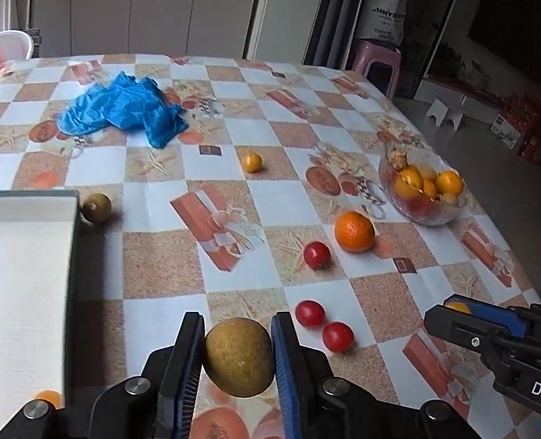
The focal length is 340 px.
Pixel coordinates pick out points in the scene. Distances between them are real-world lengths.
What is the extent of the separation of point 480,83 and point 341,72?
2655 mm

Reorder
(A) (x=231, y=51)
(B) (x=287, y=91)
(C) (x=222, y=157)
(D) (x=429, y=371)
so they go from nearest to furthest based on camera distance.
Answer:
(D) (x=429, y=371) < (C) (x=222, y=157) < (B) (x=287, y=91) < (A) (x=231, y=51)

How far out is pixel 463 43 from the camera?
2.164 m

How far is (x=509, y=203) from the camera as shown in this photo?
70.18 inches

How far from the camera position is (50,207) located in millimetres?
234

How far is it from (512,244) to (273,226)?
1.736 meters

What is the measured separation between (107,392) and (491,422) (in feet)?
1.046

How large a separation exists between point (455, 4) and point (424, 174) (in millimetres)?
2472

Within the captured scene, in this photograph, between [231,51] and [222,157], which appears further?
[231,51]

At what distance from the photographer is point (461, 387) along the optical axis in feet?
0.784

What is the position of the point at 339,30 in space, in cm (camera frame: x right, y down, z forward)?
(35.7, -92.8, 146.4)

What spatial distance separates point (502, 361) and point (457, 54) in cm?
292.1

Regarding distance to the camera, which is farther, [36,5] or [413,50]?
[413,50]

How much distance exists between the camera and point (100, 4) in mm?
1161

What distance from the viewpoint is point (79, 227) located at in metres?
0.238

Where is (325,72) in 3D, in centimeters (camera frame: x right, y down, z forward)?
(12.2, -31.6, 67.6)

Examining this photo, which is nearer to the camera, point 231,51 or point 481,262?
point 481,262

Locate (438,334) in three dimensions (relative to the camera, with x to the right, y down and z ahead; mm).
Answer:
(100, 65, 174)

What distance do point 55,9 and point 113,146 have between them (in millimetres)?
1374

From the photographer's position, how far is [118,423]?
0.060 metres

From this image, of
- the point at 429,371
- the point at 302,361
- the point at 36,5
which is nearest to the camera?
the point at 302,361

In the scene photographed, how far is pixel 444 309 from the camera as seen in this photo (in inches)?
6.79

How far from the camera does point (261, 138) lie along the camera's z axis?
16.66 inches
